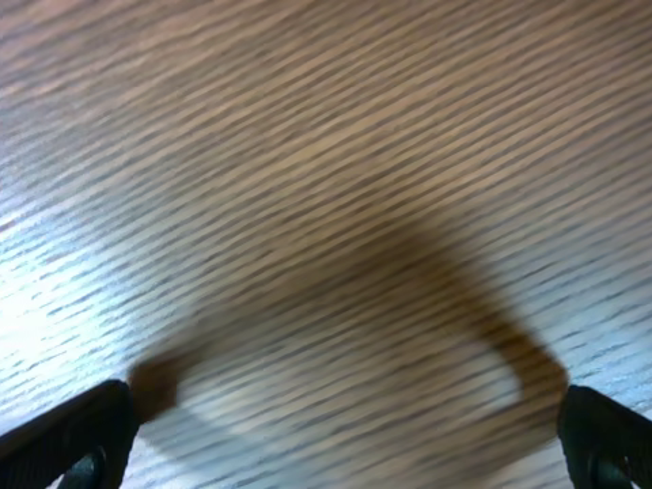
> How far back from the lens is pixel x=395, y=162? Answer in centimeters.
9.2 cm.
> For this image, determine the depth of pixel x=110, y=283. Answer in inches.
3.8 in.
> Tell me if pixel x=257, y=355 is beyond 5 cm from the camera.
Yes.
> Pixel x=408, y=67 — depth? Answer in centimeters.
8.9 cm.
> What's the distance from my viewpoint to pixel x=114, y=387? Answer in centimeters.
9.1 cm.
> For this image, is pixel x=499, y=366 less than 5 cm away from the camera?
No.
